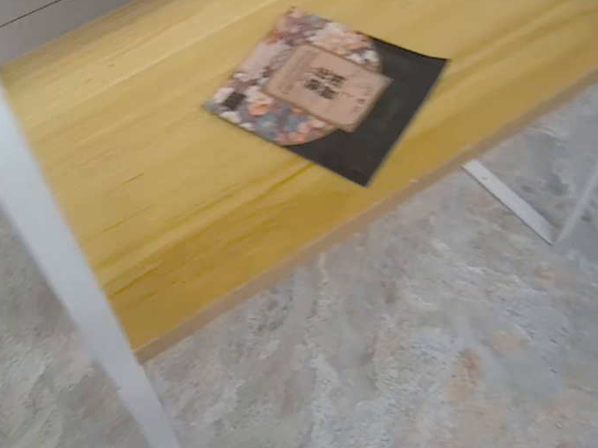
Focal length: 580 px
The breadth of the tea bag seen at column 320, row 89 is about 8.3 cm.
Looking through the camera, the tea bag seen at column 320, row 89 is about 26.7 cm away.
